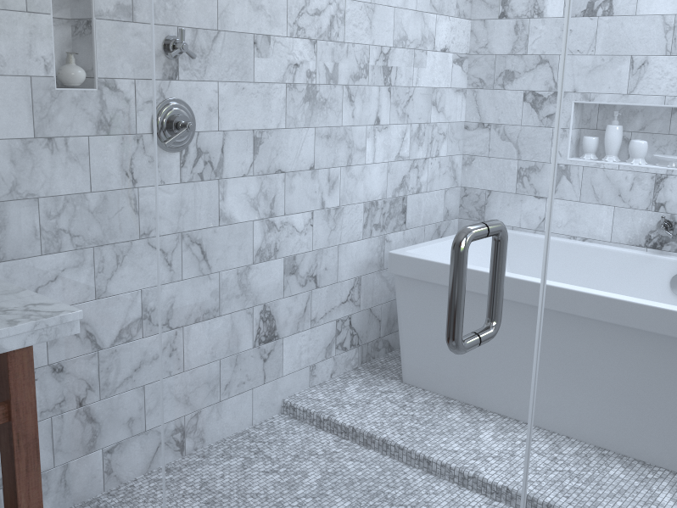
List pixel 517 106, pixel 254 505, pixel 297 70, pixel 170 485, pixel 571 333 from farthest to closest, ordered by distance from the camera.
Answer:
pixel 517 106 > pixel 297 70 > pixel 571 333 > pixel 170 485 > pixel 254 505

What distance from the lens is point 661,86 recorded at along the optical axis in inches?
186

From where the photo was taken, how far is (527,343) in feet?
12.9

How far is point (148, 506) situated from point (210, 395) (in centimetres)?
59

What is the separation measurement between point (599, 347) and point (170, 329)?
86.2 inches

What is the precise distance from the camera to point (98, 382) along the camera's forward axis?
382cm

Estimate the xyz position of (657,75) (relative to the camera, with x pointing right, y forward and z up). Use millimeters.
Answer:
(2036, 4756, 1139)

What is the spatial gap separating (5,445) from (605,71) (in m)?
4.41

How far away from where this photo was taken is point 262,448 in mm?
3662

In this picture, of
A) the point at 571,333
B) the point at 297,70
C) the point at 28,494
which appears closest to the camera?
the point at 28,494

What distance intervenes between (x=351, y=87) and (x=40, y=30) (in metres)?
1.83

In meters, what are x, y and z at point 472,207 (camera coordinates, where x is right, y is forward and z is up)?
(0.89, 5.00, 0.31)

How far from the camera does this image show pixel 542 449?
11.8 ft

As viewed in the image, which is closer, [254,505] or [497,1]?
[254,505]

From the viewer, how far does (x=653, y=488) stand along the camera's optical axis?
3.45 m

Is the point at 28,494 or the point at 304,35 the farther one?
the point at 304,35

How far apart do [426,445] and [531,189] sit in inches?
81.0

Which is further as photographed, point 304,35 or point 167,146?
point 304,35

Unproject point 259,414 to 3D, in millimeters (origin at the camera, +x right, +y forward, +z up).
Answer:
(-407, 3877, -823)

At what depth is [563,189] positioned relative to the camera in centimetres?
480

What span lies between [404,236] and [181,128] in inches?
58.7

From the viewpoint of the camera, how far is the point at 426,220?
4.82 meters

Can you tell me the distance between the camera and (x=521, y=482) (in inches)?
132
